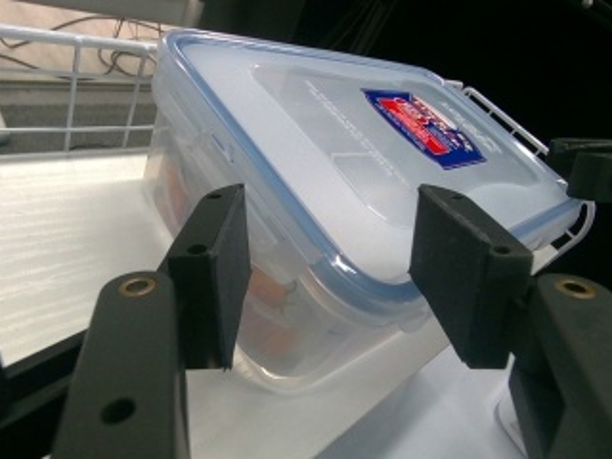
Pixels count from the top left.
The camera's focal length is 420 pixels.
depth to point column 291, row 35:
1.723 metres
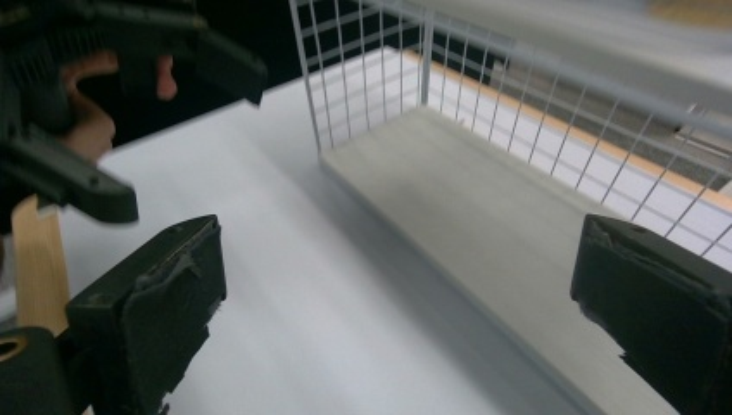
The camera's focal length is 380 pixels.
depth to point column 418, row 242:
0.312 metres
